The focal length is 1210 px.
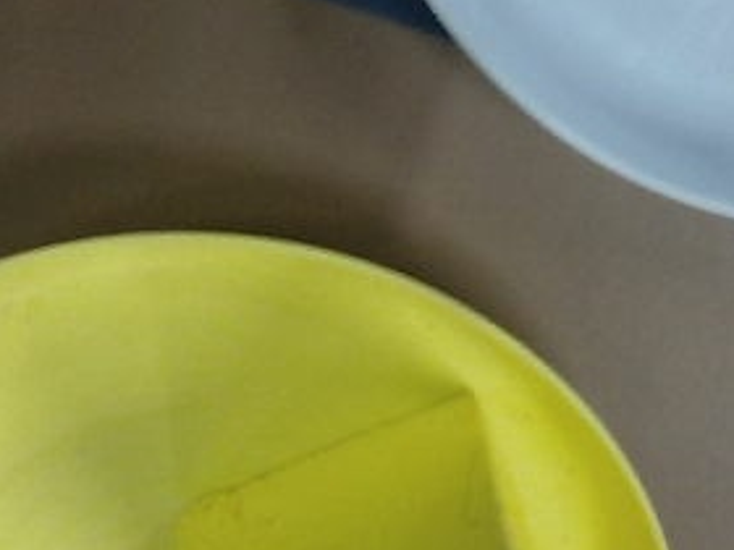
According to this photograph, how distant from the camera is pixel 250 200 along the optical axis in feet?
0.789

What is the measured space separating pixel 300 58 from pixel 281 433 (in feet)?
0.258

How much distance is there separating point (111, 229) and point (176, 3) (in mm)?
47

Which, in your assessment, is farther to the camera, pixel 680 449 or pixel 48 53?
pixel 680 449

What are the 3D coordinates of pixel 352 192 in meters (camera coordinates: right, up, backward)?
(-0.003, 0.017, -0.242)

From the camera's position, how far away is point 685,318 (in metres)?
0.257

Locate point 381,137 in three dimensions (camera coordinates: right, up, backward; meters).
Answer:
(0.003, 0.027, -0.238)

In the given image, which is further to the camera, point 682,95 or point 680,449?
point 680,449

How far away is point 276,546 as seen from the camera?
242 mm

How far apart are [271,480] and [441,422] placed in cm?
3.8

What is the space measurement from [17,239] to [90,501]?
0.192 ft

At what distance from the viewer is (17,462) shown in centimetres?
25.7

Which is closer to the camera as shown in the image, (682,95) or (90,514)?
(682,95)

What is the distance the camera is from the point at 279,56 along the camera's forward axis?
230 mm

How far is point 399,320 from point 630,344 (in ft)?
0.168

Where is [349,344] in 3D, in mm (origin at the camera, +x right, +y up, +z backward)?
(-3, -14, -250)

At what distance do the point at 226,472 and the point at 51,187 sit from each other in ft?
0.231

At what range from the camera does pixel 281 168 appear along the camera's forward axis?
0.237 meters

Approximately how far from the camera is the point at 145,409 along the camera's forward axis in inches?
10.00

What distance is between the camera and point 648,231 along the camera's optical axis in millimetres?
249

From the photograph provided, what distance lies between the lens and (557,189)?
24.4 cm
